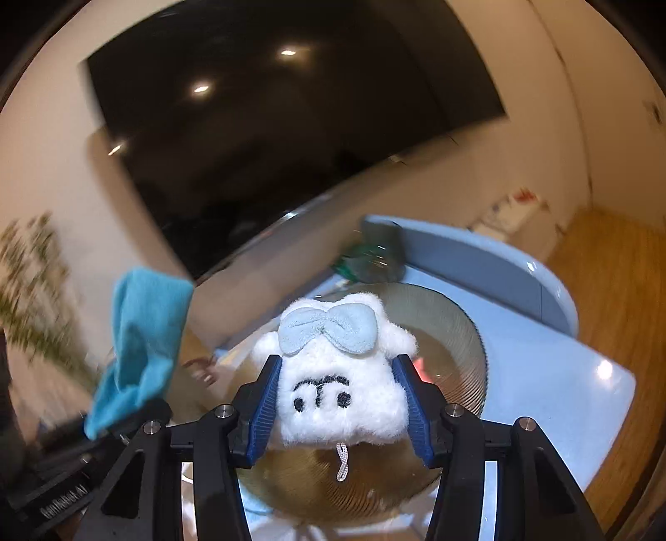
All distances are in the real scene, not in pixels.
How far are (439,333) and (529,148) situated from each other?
1.249 m

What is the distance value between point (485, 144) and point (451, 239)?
70.4cm

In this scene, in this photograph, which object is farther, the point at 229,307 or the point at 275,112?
the point at 229,307

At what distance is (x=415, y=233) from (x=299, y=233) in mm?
253

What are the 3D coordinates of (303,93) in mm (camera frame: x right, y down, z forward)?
(-54, -337, 330)

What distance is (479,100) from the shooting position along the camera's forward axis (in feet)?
1.555

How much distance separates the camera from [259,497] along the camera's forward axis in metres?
0.159

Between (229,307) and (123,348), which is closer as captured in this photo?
(123,348)

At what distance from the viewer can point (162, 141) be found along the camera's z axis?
271mm

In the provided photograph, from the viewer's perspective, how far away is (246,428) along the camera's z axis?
68 mm

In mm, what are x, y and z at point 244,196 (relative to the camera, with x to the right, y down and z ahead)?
(-142, -153, 360)

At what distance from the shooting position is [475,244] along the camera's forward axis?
0.924ft

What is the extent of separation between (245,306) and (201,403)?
302 millimetres

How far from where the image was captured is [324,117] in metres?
0.360

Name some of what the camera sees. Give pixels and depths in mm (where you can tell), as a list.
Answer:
- ribbed glass bowl (462, 329)
- white plush toy (337, 383): 102 mm

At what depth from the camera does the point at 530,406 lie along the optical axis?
17.4 centimetres

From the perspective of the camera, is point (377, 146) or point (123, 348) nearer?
point (123, 348)

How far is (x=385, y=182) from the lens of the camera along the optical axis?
572mm
